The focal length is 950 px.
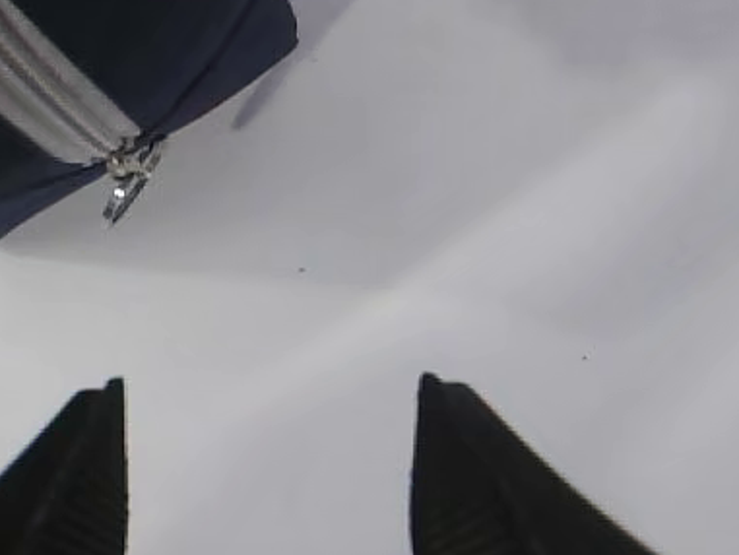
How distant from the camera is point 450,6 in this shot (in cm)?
34.2

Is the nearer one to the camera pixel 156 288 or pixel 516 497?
pixel 516 497

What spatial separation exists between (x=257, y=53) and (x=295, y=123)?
1.54 inches

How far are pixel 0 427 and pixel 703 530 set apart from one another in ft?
0.808

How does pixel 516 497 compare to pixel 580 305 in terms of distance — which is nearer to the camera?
pixel 516 497

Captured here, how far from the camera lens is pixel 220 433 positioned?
1.063 ft

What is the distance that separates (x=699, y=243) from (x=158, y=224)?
0.194 metres

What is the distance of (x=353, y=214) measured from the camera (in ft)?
1.096

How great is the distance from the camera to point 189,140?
32.4 cm

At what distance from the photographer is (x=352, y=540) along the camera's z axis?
0.331 metres

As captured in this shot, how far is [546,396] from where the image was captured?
345 millimetres

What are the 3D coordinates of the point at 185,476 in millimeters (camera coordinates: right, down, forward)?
(-63, 68, 322)

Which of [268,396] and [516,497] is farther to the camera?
[268,396]

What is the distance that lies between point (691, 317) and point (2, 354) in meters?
0.242

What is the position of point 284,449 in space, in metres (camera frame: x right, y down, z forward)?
(-0.029, 0.059, 0.328)

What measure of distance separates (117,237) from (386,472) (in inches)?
4.86

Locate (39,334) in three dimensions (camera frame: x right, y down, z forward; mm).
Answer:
(-111, 20, 314)

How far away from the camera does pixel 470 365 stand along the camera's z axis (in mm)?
340

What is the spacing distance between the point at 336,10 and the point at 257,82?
0.038 meters

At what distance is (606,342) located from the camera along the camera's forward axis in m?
0.350

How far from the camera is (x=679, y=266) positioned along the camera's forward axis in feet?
1.167
